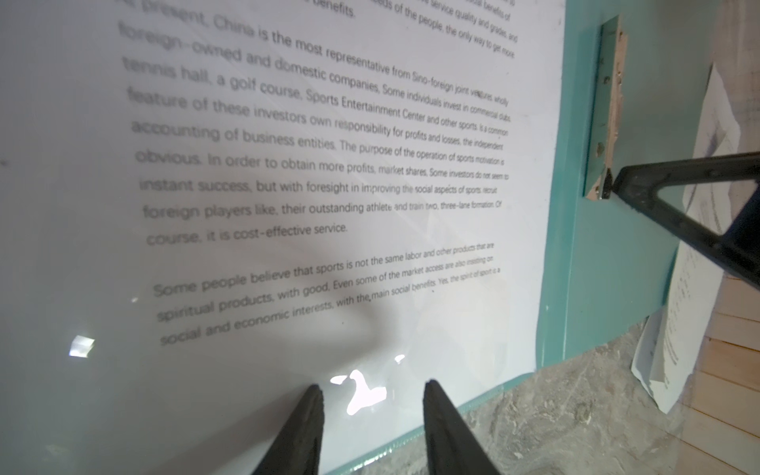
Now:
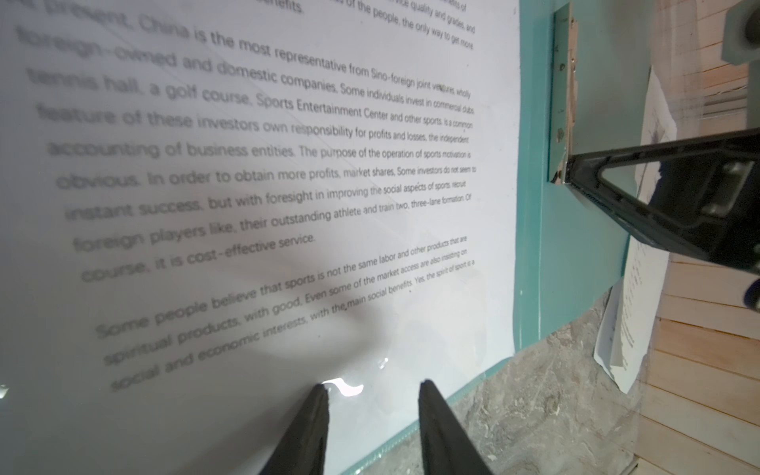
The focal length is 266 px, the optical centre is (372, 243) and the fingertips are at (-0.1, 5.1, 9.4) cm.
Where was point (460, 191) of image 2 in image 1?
[490, 197]
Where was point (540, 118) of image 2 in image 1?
[579, 131]
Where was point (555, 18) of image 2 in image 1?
[602, 30]
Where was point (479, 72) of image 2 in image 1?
[519, 80]
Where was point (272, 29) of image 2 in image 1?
[326, 31]
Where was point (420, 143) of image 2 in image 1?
[454, 146]
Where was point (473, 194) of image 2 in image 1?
[503, 202]
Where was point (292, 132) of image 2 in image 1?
[335, 127]
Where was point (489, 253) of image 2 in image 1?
[516, 263]
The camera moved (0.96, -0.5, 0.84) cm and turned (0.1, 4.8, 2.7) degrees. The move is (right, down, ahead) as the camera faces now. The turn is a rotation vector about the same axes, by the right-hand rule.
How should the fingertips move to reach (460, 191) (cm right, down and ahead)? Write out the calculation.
Same point in image 1: (490, 197)
Lens distortion: small
Without the rotation = (490, 197) rotated by (-0.1, -4.8, -2.7) degrees = (462, 194)
Parallax in y = 194 - 191 = 3 px, too small to triangulate
Estimated depth ~ 12.7 cm
Right of the camera = (x - centre x) * depth / focal length = (460 - 372) * 12.7 / 266 = 4.2 cm
Down from the camera = (y - centre y) * depth / focal length = (191 - 243) * 12.7 / 266 = -2.5 cm
From the fingertips = (right, down, depth) - fingertips = (4.2, -2.5, 12.7) - (-0.1, 5.1, 9.4) = (4.3, -7.6, 3.3) cm
Is that point where the fingertips would close? no
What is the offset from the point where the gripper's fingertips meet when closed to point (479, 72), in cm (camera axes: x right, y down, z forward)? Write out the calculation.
Same point in image 1: (519, 80)
Lens distortion: small
Without the rotation = (519, 80) rotated by (-0.1, -4.8, -2.7) degrees = (484, 81)
Parallax in y = 81 - 72 = 9 px, too small to triangulate
Estimated depth ~ 12.6 cm
Right of the camera ~ 5.1 cm
Down from the camera ~ -7.6 cm
From the fingertips = (right, down, depth) - fingertips = (5.1, -7.6, 12.6) - (-0.1, 5.1, 9.4) = (5.2, -12.7, 3.2) cm
Is that point where the fingertips would close? no
